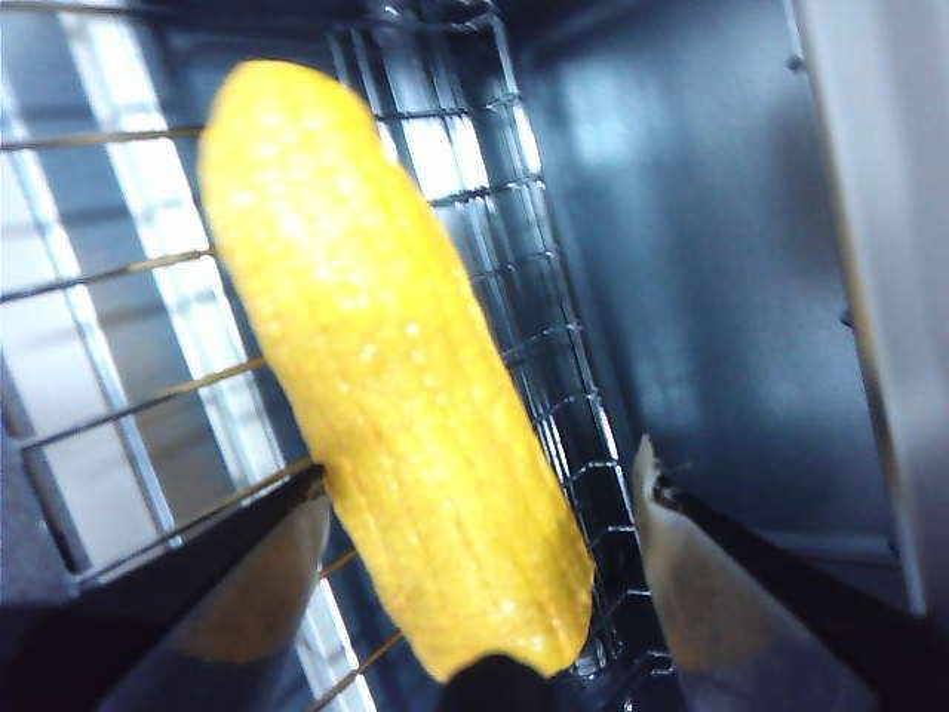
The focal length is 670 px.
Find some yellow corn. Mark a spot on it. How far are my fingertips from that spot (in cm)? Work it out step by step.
Where the fingertips would meet: at (485, 482), depth ≈ 13.4 cm
Yellow corn: at (350, 278), depth ≈ 11.9 cm
Ahead = object depth - fingertip depth = 11.9 - 13.4 = -1.5 cm
Right of the fingertips ≈ -2.4 cm
Down from the fingertips ≈ -3.9 cm
Total distance = √(ahead² + right² + down²) = √((-1.5)² + (-2.4)² + (-3.9)²) = 4.8 cm
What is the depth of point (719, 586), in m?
0.097
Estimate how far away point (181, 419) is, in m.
0.199
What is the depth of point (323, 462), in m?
0.129
